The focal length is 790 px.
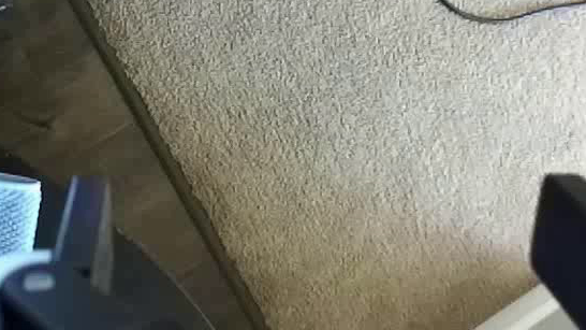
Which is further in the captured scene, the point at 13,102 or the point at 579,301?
the point at 13,102

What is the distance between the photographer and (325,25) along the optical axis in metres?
1.505

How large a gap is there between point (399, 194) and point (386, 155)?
85 mm

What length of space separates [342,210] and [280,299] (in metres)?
0.214

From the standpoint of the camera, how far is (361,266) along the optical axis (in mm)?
1619

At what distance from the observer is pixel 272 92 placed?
1.489 metres

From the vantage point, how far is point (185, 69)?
1.420 m

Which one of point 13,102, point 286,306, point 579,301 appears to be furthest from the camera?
point 286,306

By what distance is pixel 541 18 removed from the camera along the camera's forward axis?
1.662 m

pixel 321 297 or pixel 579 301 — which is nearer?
pixel 579 301

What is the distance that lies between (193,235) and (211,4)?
1.395 feet

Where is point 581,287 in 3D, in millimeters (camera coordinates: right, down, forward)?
(51, 22, 153)

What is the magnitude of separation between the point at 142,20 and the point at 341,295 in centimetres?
67.5

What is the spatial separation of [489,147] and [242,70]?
1.811 ft

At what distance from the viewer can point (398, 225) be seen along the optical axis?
1633mm

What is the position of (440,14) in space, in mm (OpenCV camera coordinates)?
(283, -295, 1585)

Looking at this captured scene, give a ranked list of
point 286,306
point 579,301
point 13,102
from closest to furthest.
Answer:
point 579,301
point 13,102
point 286,306

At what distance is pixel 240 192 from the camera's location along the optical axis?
1500mm

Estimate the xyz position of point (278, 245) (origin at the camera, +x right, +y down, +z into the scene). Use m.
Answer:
(-0.031, 0.156, 1.547)

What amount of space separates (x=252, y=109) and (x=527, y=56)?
1.923 ft

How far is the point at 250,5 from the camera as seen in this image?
4.747ft

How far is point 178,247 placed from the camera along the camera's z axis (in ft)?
4.732
